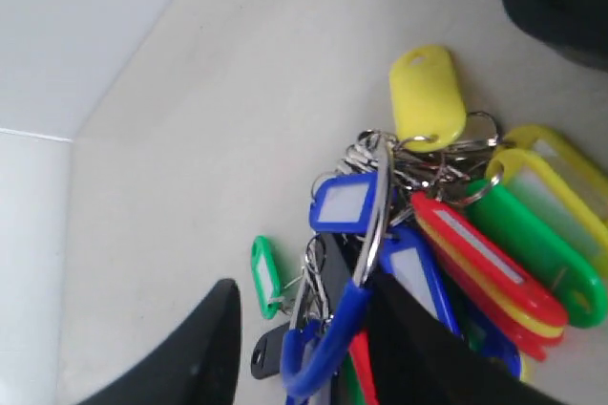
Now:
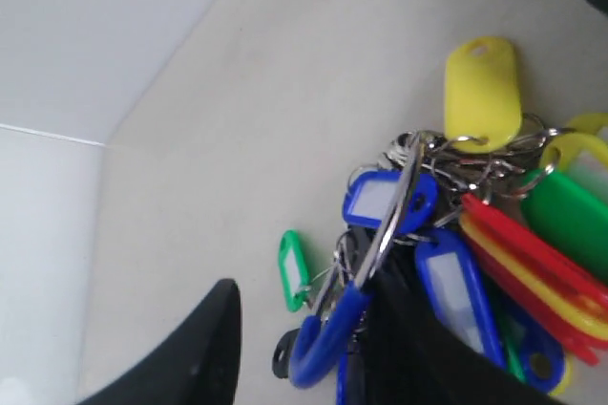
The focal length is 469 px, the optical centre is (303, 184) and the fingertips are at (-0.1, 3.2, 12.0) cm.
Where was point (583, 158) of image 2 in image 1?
[525, 172]
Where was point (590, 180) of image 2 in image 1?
[530, 196]
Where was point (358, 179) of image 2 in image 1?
[321, 186]
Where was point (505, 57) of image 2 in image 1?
[443, 65]
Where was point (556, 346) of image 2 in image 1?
[508, 345]
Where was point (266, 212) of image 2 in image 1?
[236, 217]
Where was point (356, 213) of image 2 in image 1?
[323, 220]
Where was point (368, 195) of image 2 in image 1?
[333, 202]
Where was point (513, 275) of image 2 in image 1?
[466, 273]
